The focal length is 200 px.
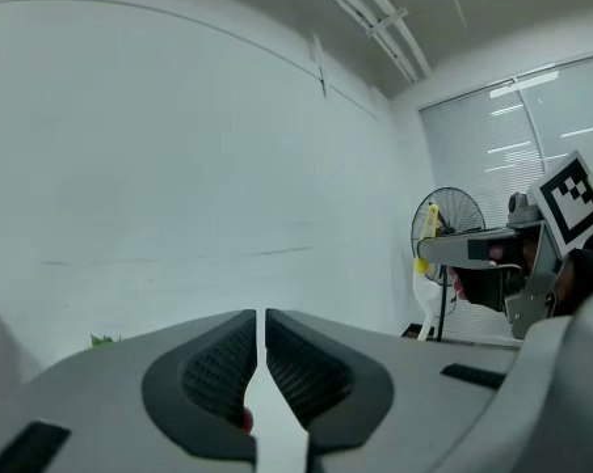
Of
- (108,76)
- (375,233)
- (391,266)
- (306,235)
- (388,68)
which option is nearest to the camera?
(108,76)

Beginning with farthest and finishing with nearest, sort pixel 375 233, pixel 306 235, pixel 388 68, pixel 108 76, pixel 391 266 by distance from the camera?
pixel 388 68 → pixel 391 266 → pixel 375 233 → pixel 306 235 → pixel 108 76

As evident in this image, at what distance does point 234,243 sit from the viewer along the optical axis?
0.72 meters

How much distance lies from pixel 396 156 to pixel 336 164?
1247mm

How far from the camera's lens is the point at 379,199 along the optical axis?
1574mm

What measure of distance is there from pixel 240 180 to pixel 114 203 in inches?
18.21

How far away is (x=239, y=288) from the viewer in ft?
2.40

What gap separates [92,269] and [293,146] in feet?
3.21

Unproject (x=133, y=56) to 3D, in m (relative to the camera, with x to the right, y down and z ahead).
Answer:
(-0.592, -0.679, 0.409)

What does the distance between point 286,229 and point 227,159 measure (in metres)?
0.40

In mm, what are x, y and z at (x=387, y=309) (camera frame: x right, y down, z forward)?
(787, 632, 1646)

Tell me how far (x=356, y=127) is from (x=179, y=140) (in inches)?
52.54

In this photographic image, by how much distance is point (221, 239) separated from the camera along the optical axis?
2.253ft

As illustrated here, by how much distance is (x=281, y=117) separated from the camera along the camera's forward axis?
2.947 ft

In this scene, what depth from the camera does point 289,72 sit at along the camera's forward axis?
959mm

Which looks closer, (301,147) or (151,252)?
(151,252)

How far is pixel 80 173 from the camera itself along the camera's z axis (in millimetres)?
360

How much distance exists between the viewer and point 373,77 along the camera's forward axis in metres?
1.92

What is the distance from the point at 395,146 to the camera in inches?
79.20

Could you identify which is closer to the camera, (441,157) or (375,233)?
(375,233)

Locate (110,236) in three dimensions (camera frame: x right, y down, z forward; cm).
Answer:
(-54.4, 1.4, 43.6)

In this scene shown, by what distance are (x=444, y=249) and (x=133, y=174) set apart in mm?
748

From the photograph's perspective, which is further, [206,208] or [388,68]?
[388,68]
